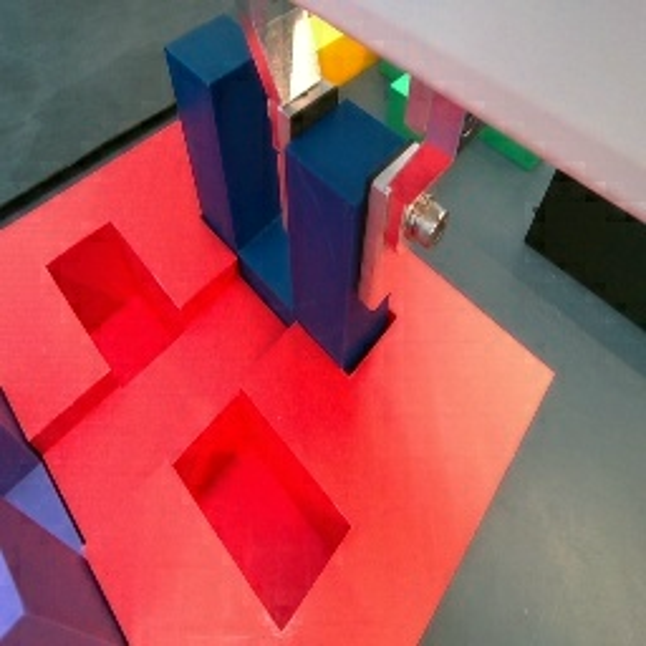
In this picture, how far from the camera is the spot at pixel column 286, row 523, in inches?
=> about 7.1 in
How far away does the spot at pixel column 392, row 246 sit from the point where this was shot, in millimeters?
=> about 125 mm
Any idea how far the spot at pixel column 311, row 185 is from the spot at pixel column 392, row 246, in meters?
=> about 0.030 m
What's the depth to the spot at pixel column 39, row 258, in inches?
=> about 7.4 in
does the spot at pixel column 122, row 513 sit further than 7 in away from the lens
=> no
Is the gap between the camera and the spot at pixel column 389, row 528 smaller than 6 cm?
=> no
